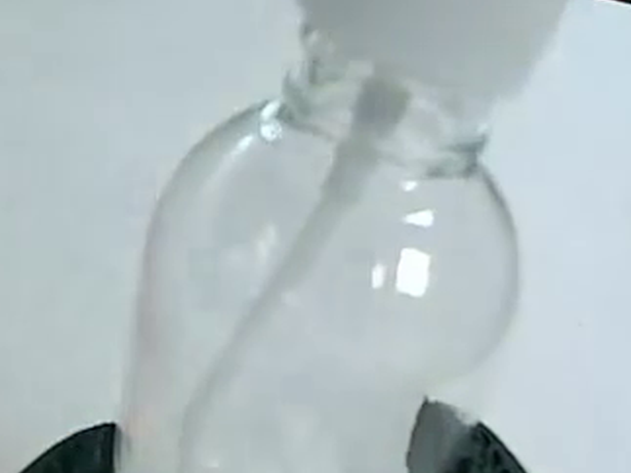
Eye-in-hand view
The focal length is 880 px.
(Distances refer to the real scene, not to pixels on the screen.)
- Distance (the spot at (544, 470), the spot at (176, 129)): 6.6in
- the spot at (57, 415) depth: 8.7in
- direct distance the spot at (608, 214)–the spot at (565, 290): 2.2in
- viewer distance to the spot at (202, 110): 12.9in
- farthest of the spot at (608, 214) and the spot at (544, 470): The spot at (608, 214)
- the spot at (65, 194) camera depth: 10.9in
